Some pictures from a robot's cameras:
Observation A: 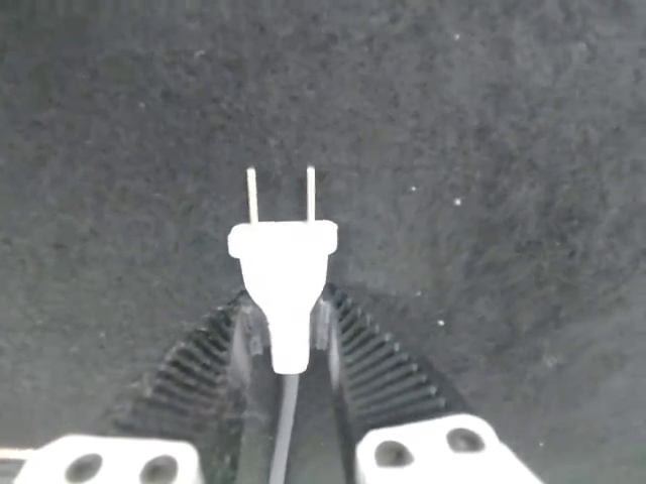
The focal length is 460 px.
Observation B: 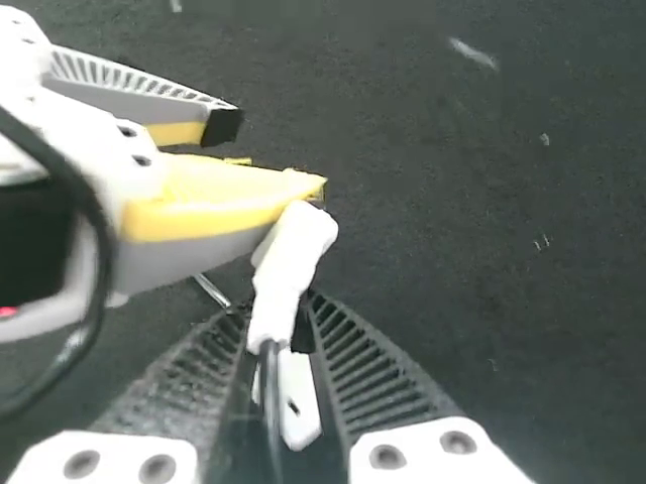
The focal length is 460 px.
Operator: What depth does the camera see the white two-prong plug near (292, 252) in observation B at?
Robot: 106 mm
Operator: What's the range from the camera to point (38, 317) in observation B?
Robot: 87 mm
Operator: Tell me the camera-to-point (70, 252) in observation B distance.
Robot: 83 mm
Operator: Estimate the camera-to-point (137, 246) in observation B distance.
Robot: 87 mm
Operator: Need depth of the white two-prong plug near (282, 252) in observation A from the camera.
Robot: 103 mm
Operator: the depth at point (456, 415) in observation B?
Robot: 82 mm
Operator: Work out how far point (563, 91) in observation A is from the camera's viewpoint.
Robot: 104 mm
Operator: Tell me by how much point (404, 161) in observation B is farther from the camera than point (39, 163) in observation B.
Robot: 171 mm
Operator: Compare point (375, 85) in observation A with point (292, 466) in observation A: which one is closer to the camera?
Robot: point (375, 85) in observation A
